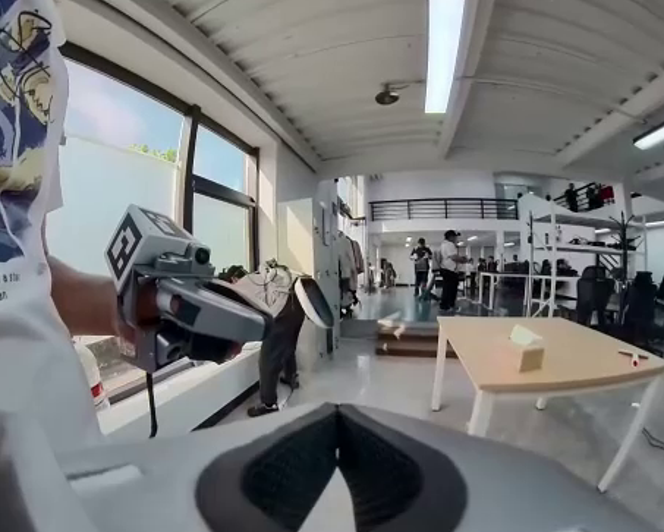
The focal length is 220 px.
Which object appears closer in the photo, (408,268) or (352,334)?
(352,334)

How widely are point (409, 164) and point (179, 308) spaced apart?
3526 mm

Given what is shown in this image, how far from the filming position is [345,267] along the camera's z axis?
375.9 centimetres

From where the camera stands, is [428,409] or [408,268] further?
[408,268]

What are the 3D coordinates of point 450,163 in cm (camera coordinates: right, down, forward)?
(173.2, -156.3, 294.1)

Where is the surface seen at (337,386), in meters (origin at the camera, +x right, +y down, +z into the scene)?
(0.051, 1.159, 1.941)

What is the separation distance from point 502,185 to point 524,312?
153.35 inches

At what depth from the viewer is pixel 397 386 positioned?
6.183 ft

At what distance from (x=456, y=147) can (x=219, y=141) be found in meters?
3.137

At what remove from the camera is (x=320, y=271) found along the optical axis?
2407 millimetres

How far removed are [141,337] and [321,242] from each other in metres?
2.326

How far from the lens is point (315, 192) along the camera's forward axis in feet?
11.674

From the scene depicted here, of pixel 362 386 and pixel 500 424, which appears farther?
pixel 362 386

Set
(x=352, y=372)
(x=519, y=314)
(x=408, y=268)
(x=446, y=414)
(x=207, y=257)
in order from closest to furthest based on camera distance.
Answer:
(x=207, y=257) < (x=446, y=414) < (x=352, y=372) < (x=519, y=314) < (x=408, y=268)

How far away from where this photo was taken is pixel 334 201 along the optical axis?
4520 mm

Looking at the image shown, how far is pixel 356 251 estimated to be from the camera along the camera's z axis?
4.198 metres

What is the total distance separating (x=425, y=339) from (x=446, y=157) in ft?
8.833

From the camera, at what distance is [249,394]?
1.747 m

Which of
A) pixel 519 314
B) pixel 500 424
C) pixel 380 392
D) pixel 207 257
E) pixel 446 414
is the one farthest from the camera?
pixel 519 314

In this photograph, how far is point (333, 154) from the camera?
3361 mm

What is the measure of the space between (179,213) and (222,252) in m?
0.566

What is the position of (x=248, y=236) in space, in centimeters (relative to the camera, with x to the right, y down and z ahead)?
(-92.3, -33.6, 239.1)

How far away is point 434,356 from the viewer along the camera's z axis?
8.150ft
